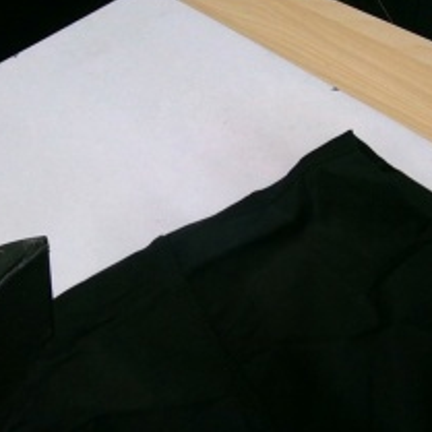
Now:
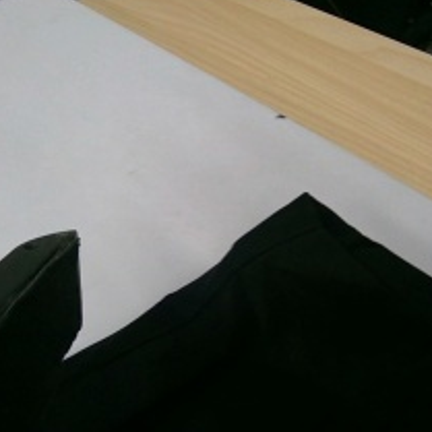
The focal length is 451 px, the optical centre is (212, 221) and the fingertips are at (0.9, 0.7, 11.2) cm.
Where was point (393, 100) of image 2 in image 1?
[423, 83]
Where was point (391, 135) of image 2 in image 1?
[419, 108]
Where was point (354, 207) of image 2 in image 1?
[386, 150]
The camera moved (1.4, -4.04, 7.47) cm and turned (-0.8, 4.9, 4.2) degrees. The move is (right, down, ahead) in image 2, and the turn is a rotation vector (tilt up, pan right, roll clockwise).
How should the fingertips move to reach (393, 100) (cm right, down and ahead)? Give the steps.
Same point in image 1: (423, 83)
Lens distortion: small
With the camera's turn undone = (423, 83) rotated by (0.8, -4.9, -4.2) degrees = (368, 68)
Disparity in y = 68 - 100 = -32 px
Pixels from centre = 68 - 221 = -153 px
Depth = (focal length * move down - pixels from centre * move ahead) / disparity = (451 * (-4.04) - (-153) * 7.47) / (-32) = (-1822.04 - (-1142.91)) / (-32) = -679.13 / (-32) = 21.2 cm
Right of the camera = (x - centre x) * depth / focal length = (393 - 212) * 21.2 / 451 = 8.5 cm
Down from the camera = (y - centre y) * depth / focal length = (100 - 221) * 21.2 / 451 = -5.7 cm
From the fingertips = (right, down, depth) - fingertips = (8.5, -5.7, 21.2) - (0.9, 0.7, 11.2) = (7.6, -6.4, 10.0) cm
Would closing now pinch that exact spot? no
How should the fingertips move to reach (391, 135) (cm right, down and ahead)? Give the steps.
Same point in image 1: (419, 108)
Lens distortion: small
With the camera's turn undone = (419, 108) rotated by (0.8, -4.9, -4.2) degrees = (366, 92)
Disparity in y = 92 - 135 = -43 px
Pixels from centre = 92 - 221 = -129 px
Depth = (focal length * move down - pixels from centre * move ahead) / disparity = (451 * (-4.04) - (-129) * 7.47) / (-43) = (-1822.04 - (-963.63)) / (-43) = -858.41 / (-43) = 20.0 cm
Right of the camera = (x - centre x) * depth / focal length = (391 - 212) * 20.0 / 451 = 7.9 cm
Down from the camera = (y - centre y) * depth / focal length = (135 - 221) * 20.0 / 451 = -3.8 cm
From the fingertips = (right, down, depth) - fingertips = (7.9, -3.8, 20.0) - (0.9, 0.7, 11.2) = (7.0, -4.5, 8.8) cm
Would closing now pinch that exact spot? no
